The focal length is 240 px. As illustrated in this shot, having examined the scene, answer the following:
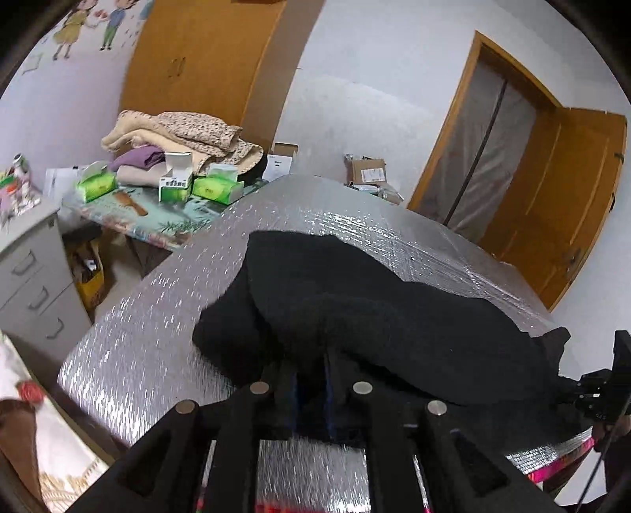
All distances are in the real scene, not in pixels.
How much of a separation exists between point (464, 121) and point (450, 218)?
81.6 centimetres

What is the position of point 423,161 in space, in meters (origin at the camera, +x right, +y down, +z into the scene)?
(0.691, -0.722, 1.285)

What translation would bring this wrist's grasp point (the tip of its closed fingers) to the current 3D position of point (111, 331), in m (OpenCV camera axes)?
(-0.162, 0.009, 0.010)

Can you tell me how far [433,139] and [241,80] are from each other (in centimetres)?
114.4

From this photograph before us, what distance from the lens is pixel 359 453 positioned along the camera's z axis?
0.131 meters

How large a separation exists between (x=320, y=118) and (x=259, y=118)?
44.1 cm

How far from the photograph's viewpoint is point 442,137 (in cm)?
116.2

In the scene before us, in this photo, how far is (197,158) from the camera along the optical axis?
59.6 centimetres

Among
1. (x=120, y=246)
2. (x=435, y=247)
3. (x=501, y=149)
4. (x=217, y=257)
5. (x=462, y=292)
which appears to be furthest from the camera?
(x=501, y=149)

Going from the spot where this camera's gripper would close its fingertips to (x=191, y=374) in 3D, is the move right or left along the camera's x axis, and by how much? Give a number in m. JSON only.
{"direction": "left", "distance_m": 0.085}

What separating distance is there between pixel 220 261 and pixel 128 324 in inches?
4.95

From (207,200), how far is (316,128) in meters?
1.002

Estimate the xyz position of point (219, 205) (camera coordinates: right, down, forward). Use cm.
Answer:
(-26.9, -20.3, 63.3)

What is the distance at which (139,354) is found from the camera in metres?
0.138

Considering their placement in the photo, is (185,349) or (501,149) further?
(501,149)

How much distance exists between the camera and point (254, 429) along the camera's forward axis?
0.059m

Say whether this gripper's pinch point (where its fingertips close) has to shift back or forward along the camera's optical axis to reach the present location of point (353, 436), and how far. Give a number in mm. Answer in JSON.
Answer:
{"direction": "back", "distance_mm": 65}

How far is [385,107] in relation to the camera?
1.142m

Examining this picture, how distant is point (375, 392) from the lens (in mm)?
74

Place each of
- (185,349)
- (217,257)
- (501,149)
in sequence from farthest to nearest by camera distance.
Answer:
(501,149) → (217,257) → (185,349)

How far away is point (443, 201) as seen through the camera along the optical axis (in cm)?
164.3

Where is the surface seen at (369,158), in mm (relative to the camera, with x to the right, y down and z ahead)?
(341, -718, 1325)

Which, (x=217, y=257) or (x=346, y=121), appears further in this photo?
(x=346, y=121)

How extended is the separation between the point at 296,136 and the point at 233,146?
2.703 ft

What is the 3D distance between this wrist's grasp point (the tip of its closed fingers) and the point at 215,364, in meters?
0.079

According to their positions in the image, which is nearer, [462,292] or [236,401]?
[236,401]

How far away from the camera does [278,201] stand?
43.2 centimetres
